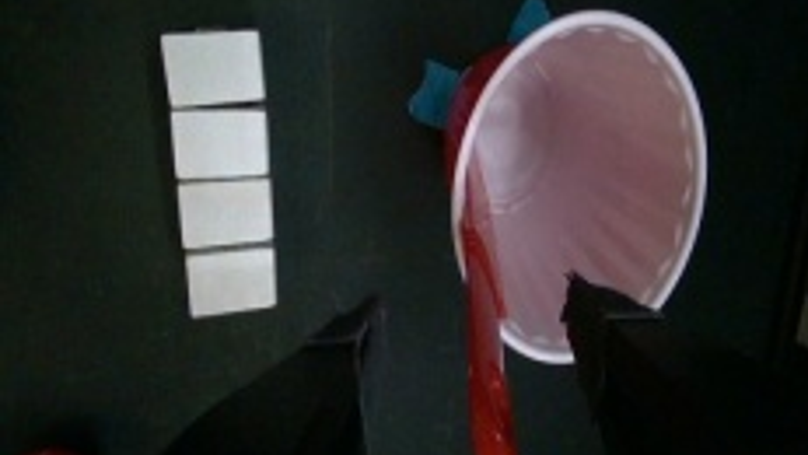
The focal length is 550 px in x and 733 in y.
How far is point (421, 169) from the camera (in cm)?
30.1
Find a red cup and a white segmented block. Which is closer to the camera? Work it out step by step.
Red cup: at (596, 169), depth ≈ 28.2 cm
White segmented block: at (222, 169), depth ≈ 23.2 cm
Comparison: 23.2 < 28.2
Answer: white segmented block
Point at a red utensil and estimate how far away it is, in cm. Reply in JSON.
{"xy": [487, 327], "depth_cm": 15.0}
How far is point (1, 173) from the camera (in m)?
0.234
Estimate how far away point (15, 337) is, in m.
0.247
